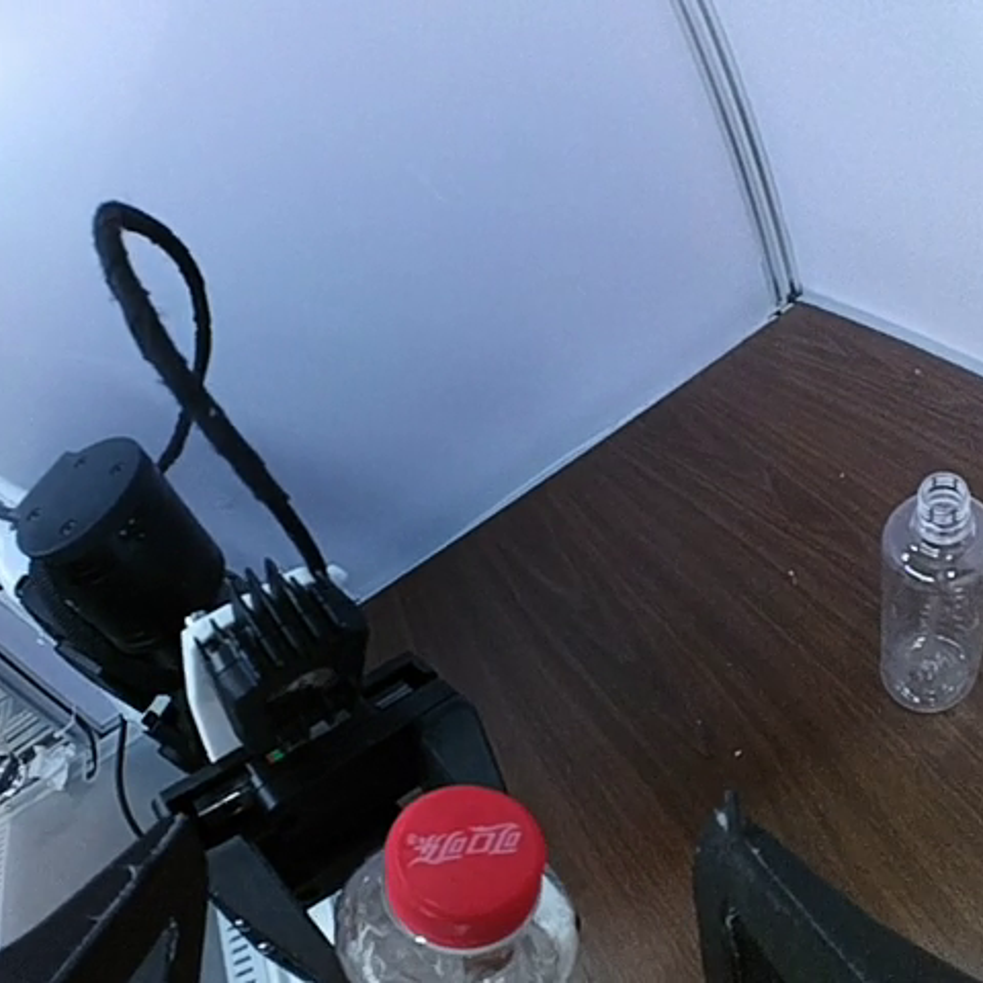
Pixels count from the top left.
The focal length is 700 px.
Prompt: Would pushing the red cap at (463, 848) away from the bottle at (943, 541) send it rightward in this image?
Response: no

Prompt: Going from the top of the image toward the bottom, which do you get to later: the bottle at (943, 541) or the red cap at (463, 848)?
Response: the red cap

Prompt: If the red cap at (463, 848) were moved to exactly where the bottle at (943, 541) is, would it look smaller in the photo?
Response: yes

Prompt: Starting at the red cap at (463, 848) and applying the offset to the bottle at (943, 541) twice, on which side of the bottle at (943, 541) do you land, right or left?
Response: right

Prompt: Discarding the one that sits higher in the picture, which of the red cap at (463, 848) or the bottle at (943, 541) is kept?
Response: the red cap

